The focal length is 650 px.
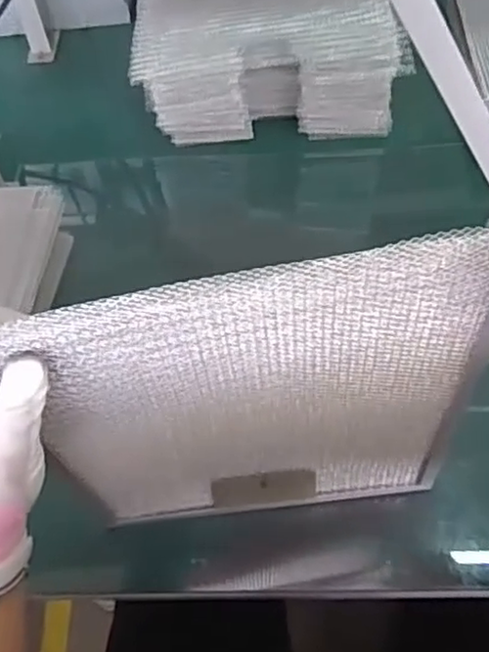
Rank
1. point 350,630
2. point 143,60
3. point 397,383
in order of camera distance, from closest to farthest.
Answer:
point 397,383, point 143,60, point 350,630

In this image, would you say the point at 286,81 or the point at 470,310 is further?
the point at 286,81

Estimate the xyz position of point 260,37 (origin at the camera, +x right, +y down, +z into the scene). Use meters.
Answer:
(0.017, -0.312, 0.677)

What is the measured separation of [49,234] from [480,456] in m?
0.52

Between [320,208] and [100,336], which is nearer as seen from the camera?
[100,336]

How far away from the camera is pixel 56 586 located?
0.74 meters

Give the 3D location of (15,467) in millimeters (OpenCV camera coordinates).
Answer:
(-115, 70, 330)

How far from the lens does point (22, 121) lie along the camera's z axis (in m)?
1.00

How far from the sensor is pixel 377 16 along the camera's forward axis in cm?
66.2

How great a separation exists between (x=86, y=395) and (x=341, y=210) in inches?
24.20

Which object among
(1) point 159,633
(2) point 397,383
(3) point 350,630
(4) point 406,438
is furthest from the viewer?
(3) point 350,630

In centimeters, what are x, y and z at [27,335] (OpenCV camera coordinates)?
(-10.3, 0.4, 30.7)

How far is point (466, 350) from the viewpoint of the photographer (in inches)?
15.24

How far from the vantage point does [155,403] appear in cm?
39.3

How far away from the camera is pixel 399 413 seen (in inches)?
18.19

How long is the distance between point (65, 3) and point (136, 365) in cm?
79.0

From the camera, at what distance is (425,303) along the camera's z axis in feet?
1.12

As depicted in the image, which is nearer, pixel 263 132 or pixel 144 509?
pixel 144 509

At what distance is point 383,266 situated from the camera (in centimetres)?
31.0

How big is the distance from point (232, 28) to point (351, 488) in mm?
482

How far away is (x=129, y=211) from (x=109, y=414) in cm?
81.0

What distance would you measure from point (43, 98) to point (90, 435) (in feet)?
2.48

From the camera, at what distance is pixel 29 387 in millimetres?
320
